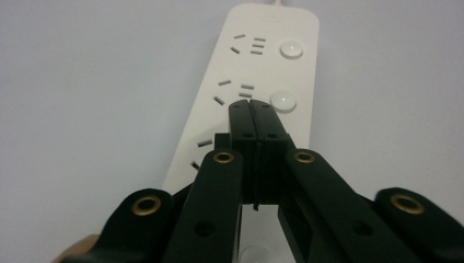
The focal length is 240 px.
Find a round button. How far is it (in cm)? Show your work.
Pixel: (283, 100)
Edges: (270, 101), (296, 101)
Span in the image = 296 - 270 = 26 px
True span ≈ 1.4 cm
Depth = focal length · true span / span in the image = 240 · 1.4 / 26 = 12.9 cm
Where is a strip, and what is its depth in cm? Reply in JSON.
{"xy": [267, 60], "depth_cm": 15.8}
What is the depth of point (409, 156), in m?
0.152
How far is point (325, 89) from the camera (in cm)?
18.3
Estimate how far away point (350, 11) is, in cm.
22.8
